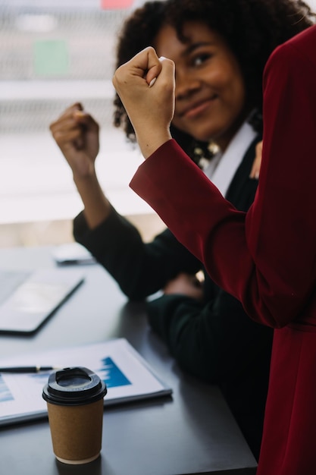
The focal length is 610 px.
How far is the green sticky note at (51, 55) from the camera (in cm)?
255.3
